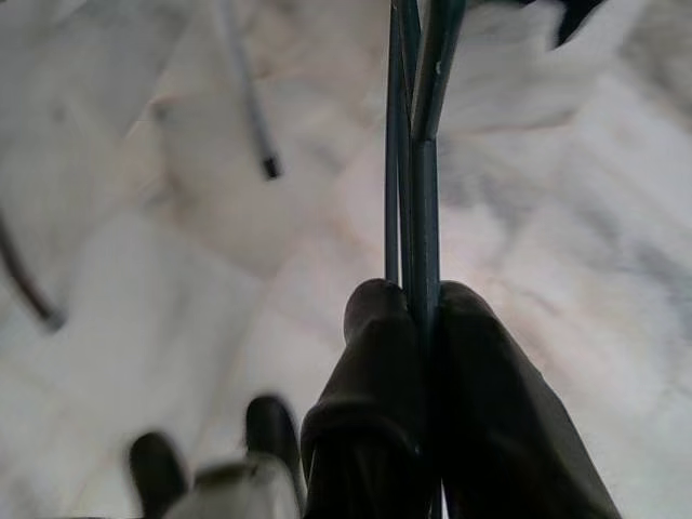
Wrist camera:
Report the depth value at the point at [528, 51]. Give it in mm.
760 mm.
Estimate how far from the lens the point at [37, 457] is. Give it in mm.
608 mm.
Ranking the point at [670, 257] and the point at [670, 61] by distance from the camera, which comes out farther?
The point at [670, 61].
